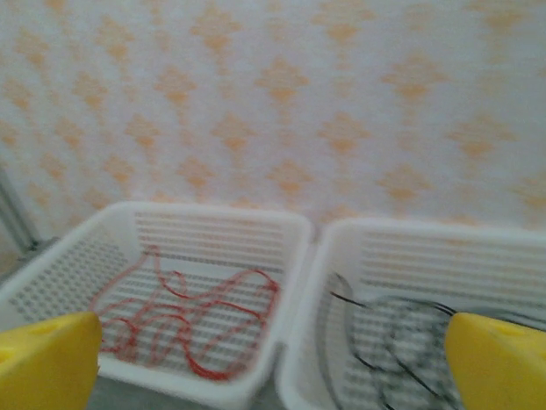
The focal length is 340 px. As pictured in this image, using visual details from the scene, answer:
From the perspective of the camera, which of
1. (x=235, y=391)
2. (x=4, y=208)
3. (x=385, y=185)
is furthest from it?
(x=4, y=208)

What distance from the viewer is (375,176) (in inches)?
16.47

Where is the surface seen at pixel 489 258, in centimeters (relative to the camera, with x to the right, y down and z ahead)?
(25.9, 6.4, 40.8)

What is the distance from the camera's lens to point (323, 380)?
13.32 inches

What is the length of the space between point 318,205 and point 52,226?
21.73 inches

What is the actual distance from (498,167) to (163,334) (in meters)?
0.448

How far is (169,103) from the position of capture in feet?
1.484

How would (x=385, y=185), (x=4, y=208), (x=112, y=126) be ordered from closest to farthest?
1. (x=385, y=185)
2. (x=112, y=126)
3. (x=4, y=208)

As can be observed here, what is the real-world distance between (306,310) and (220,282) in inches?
8.45

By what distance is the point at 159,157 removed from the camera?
50.7cm

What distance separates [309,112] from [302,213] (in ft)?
0.473

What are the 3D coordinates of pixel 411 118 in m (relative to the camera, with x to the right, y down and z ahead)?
(0.150, -0.093, 0.369)

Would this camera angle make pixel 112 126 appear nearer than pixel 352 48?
No

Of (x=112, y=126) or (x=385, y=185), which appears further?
(x=112, y=126)

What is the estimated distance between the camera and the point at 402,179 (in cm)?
41.0

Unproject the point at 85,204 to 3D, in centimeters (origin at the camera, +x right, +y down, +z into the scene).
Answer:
(-33.9, -0.2, 61.8)

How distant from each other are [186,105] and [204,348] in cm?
30.9

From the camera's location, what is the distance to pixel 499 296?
422mm

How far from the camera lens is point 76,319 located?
0.277 feet

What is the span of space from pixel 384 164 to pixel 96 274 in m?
0.440

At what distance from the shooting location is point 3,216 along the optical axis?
2.160ft

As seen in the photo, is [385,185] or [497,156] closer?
[497,156]

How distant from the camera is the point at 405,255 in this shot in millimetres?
440
